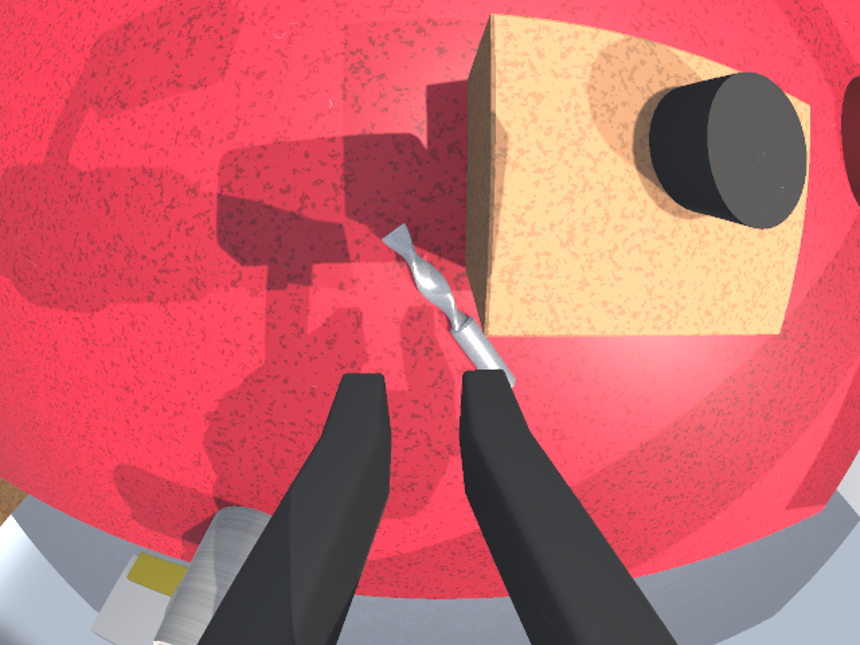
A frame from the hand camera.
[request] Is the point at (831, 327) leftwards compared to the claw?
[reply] No
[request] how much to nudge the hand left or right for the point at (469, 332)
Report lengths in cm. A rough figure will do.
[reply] 2 centimetres right, roughly.
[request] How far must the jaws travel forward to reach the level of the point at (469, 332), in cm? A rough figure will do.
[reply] It's 6 centimetres.
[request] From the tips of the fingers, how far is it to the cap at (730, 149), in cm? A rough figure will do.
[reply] Close to 8 centimetres.
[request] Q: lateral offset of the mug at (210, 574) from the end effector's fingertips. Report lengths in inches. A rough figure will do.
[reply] My estimate is 5 inches left.
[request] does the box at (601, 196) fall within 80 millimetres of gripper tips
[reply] Yes
